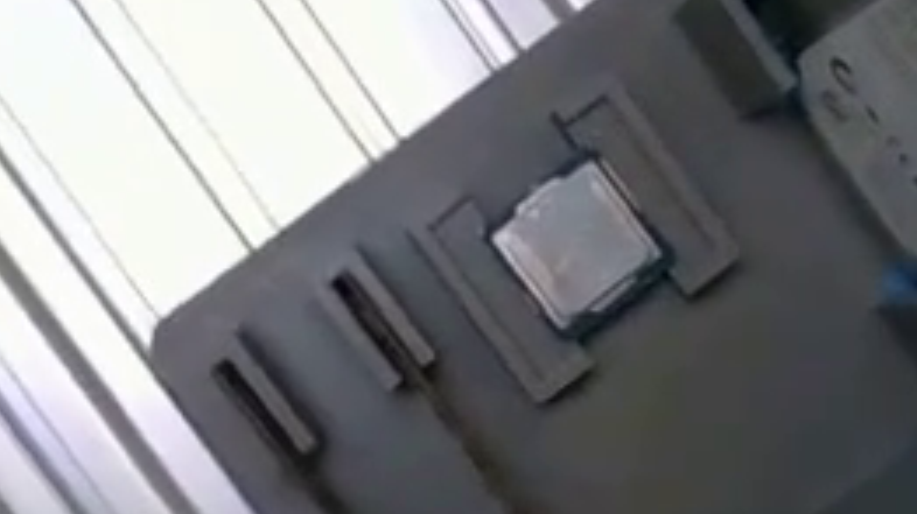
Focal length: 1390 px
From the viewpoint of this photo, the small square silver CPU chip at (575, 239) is 344 mm away.
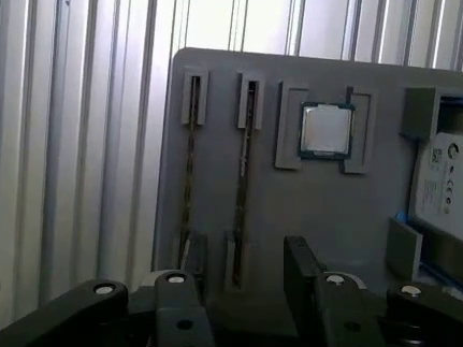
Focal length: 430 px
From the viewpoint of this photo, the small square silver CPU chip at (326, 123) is 278 mm away.
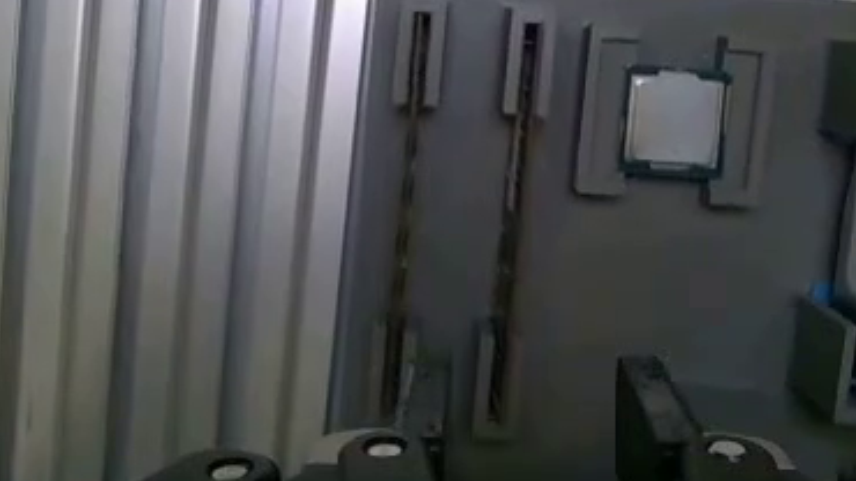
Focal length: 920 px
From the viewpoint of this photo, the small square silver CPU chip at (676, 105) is 307 mm away.
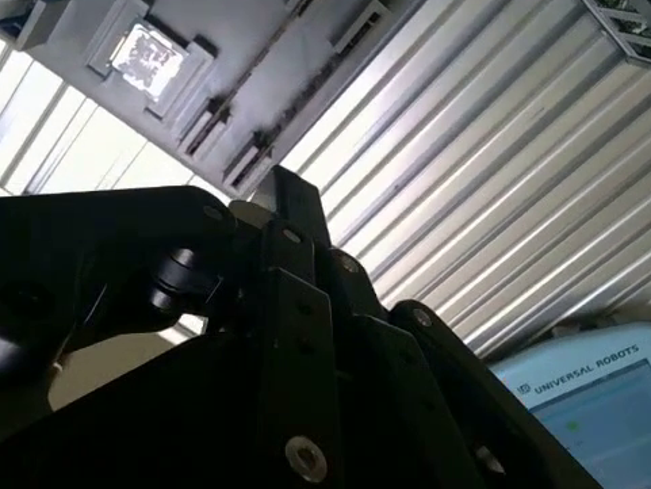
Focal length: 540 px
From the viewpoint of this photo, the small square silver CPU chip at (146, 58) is 319 mm away.
